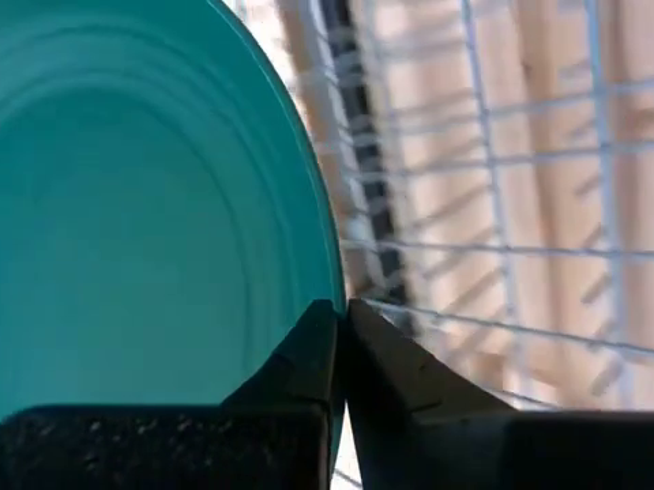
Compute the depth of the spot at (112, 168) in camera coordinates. 145 mm
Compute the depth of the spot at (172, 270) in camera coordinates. 142 mm
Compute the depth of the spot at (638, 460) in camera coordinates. 35 mm
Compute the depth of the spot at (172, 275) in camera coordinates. 142 mm
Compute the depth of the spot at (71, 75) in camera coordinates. 143 mm
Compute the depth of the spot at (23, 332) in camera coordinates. 151 mm
